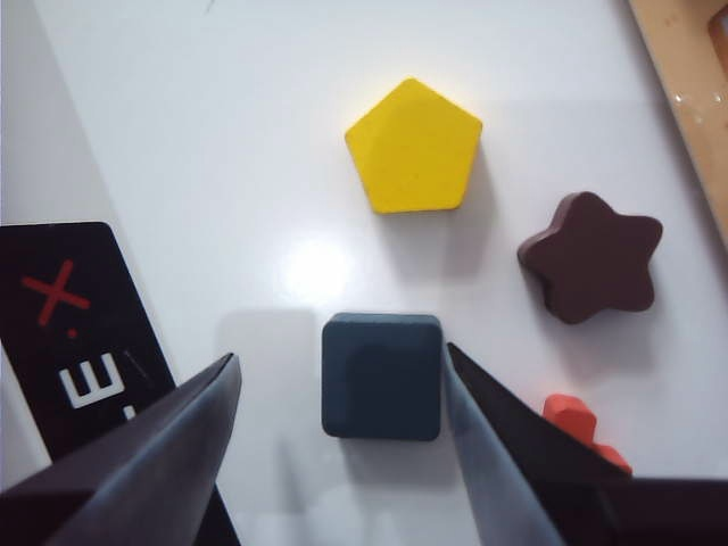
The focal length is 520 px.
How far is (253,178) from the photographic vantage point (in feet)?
0.503

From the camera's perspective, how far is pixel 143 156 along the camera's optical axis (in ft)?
0.514

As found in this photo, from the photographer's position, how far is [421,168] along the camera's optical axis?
13.3 cm

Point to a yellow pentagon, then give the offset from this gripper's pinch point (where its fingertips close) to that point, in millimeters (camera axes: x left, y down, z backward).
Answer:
(412,147), offset (-19, -56, 4)

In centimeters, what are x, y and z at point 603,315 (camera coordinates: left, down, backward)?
(-6.4, 1.2, -14.3)

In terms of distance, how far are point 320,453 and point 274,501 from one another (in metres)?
0.023

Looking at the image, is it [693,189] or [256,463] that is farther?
[256,463]

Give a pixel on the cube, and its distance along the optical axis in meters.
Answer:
(383, 377), 0.139 meters

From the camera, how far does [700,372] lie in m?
0.140

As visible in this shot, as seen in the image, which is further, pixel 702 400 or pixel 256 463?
pixel 256 463

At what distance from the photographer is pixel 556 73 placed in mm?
138

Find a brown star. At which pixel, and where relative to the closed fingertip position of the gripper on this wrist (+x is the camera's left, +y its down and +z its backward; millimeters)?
[592, 256], offset (-64, -28, 6)

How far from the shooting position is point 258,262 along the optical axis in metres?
0.156

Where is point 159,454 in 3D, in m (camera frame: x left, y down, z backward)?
(0.039, 0.034, -0.097)

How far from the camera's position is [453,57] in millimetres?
142

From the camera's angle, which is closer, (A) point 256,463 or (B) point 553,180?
(B) point 553,180

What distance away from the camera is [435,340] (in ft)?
0.447

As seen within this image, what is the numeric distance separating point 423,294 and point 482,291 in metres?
0.017

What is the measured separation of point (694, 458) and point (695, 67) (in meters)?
0.103

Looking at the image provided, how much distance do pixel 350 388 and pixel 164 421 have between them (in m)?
0.052
